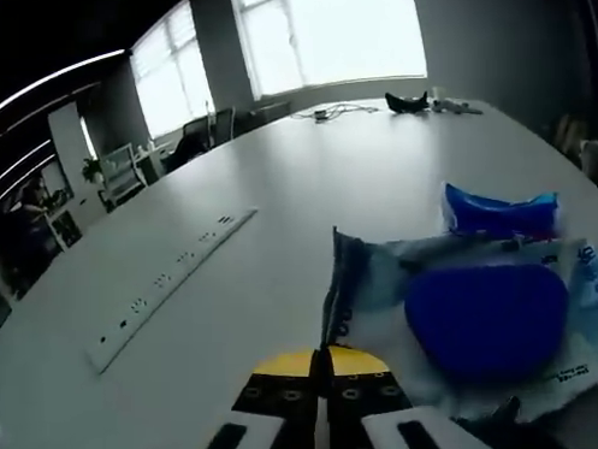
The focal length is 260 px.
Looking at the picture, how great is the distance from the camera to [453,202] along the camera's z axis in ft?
0.672

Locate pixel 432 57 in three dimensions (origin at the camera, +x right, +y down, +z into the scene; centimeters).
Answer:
(99.9, -132.0, 145.2)

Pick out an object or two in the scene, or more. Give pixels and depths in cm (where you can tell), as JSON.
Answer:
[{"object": "blue oval lid", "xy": [487, 315], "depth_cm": 10.3}, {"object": "white table", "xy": [265, 185], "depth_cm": 43.3}, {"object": "smaller blue packet", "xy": [499, 211], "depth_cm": 18.1}, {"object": "soft wipes pack", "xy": [530, 359]}, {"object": "socket strip", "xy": [170, 287], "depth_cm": 24.8}]

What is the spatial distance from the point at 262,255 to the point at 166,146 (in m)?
3.121

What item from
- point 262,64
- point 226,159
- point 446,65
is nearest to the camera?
point 226,159

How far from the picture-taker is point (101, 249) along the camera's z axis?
40.5 centimetres

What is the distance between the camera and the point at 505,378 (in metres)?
0.078

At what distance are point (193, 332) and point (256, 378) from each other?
0.133m

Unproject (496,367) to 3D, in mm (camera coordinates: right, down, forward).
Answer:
(98, 70, 83)

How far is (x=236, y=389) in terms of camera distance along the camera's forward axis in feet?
0.446

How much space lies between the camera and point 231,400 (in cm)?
12.9

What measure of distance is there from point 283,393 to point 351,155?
459 mm

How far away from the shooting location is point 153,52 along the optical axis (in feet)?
8.798

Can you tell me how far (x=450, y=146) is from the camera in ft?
1.427

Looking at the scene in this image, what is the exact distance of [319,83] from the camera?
2.107 meters

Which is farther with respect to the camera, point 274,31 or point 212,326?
point 274,31

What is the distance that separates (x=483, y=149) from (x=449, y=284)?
1.411ft

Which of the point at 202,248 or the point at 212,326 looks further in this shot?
the point at 202,248
